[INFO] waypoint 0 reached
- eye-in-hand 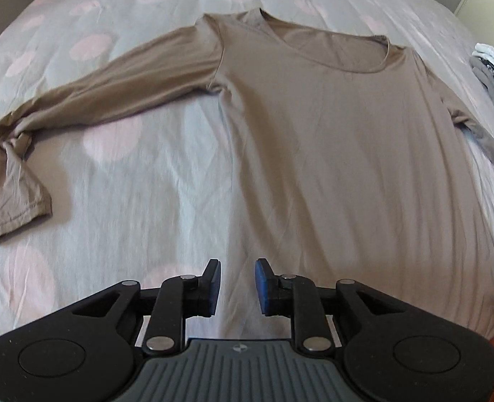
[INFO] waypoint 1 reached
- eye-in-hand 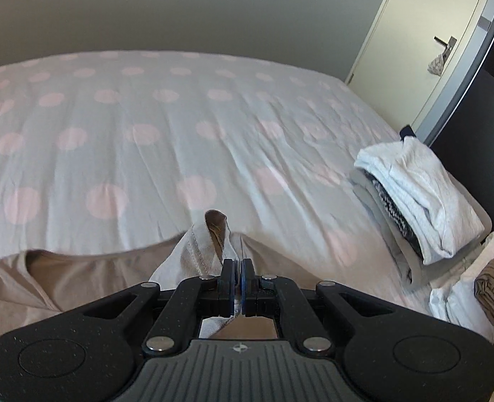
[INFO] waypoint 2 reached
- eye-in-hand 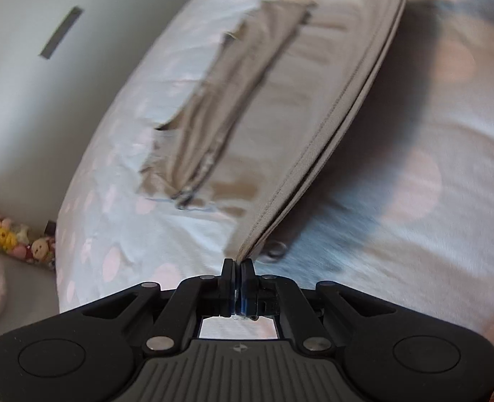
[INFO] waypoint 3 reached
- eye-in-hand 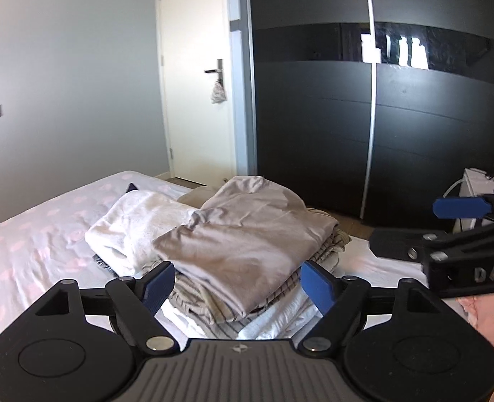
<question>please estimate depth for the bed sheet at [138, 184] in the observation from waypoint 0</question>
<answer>about 23.2 cm</answer>
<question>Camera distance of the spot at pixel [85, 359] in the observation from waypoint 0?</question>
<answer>about 4.6 cm</answer>
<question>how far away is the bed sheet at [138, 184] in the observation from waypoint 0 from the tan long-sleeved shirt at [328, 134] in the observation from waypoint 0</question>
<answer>about 20.7 cm</answer>
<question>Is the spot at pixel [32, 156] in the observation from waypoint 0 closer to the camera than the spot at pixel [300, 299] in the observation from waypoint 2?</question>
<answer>no</answer>
